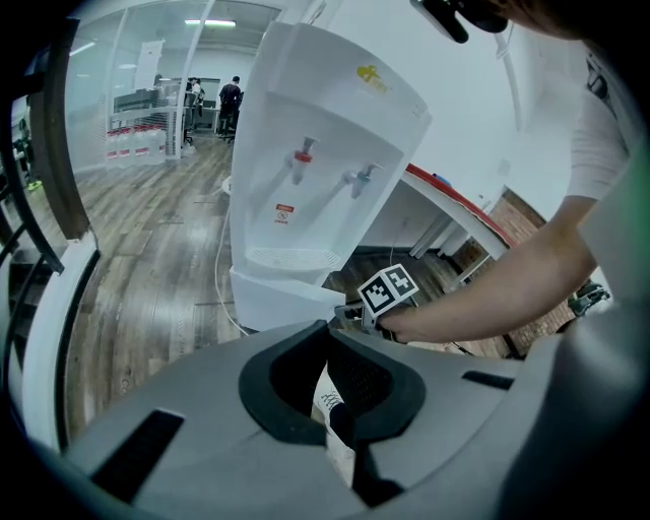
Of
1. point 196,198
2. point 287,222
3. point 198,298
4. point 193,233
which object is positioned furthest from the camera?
point 196,198

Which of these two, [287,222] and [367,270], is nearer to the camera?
[287,222]

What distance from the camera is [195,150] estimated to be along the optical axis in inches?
76.58

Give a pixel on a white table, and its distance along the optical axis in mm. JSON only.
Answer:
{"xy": [458, 208], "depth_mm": 353}

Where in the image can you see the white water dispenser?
(323, 152)

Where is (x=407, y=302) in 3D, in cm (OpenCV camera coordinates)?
(16.1, 8.6, 27.0)

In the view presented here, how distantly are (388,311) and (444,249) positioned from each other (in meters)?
2.098

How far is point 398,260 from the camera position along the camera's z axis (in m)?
1.368

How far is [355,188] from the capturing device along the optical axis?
0.815 feet

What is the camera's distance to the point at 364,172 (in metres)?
0.233

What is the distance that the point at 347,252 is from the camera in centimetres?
39.6

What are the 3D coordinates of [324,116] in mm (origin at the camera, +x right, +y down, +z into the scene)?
(0, -191, 165)

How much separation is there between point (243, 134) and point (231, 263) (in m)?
0.791

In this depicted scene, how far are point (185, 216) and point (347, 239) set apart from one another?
123.8 centimetres

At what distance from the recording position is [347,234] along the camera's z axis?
366 millimetres

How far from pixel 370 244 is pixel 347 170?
1.013 m

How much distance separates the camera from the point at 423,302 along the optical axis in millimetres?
1101

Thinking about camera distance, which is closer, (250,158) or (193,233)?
(250,158)

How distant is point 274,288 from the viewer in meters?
0.375
